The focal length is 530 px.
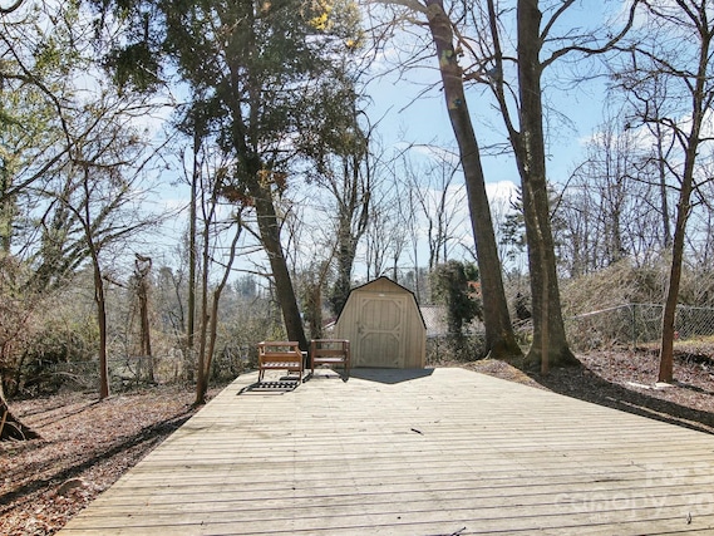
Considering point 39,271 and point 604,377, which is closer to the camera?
point 604,377

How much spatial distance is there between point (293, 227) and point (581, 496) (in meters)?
13.8

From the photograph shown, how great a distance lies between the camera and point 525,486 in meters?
3.29

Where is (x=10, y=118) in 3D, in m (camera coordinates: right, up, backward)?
(-3.67, 1.58, -5.70)

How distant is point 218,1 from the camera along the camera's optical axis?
7.57m

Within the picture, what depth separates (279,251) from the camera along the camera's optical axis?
1349cm

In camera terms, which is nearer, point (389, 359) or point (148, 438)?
point (148, 438)

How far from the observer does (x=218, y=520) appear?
2.78 m

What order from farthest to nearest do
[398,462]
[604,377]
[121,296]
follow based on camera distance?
[121,296]
[604,377]
[398,462]

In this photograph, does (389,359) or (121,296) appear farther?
(121,296)

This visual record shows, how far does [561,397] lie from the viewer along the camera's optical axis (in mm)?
7115

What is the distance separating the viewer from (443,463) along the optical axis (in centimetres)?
380

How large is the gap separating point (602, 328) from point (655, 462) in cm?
994

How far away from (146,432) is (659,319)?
10905 mm

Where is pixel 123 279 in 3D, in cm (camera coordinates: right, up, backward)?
(-691, -34, -1580)

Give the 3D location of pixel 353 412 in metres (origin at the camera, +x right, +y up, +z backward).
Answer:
(-0.04, -1.63, -5.93)

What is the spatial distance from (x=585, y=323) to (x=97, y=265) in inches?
460

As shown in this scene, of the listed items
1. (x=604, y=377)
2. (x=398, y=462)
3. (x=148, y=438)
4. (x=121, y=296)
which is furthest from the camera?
(x=121, y=296)

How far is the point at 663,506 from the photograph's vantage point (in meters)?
2.93

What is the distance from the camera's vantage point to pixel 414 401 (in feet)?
22.1

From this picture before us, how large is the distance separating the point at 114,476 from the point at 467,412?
371 centimetres

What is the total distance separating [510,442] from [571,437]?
640 mm

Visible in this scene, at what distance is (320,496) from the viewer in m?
3.14
